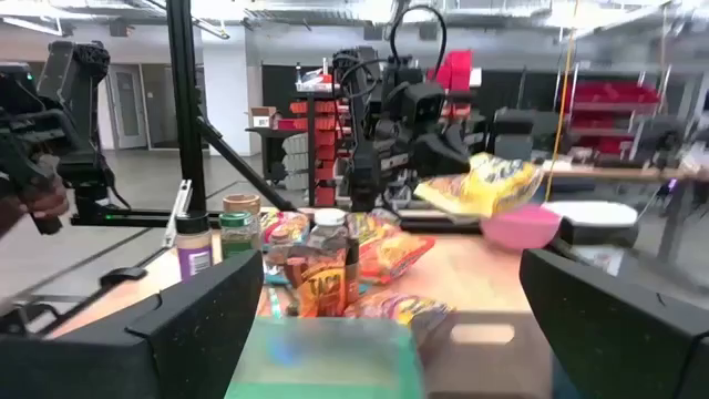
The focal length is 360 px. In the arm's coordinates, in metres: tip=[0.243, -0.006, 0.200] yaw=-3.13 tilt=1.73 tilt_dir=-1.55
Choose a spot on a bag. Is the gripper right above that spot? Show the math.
Bag: at (486, 182)
Going straight down, the gripper lands: below the picture
Gap right in the picture: about 0.127 m
Gap up in the picture: about 0.277 m
Picture right, in the arm's axes = (cos(yaw), sin(yaw)) = (cos(-3.13), sin(-3.13)) = (-1.000, -0.012)
Picture up, in the arm's axes = (-sin(yaw), cos(yaw)) = (0.012, -1.000)
Move = gap right * picture right + gap up * picture up = 0.127 * (-1.000, -0.012) + 0.277 * (0.012, -1.000) = (-0.124, -0.279) m
New position = tip + move = (0.243, -0.006) + (-0.124, -0.279) = (0.119, -0.285) m
Length of the move = sqrt((-0.124)^2 + (-0.279)^2) = 0.305 m
Lined up (within 0.02 m)? 0.305 >= 0.02, so no
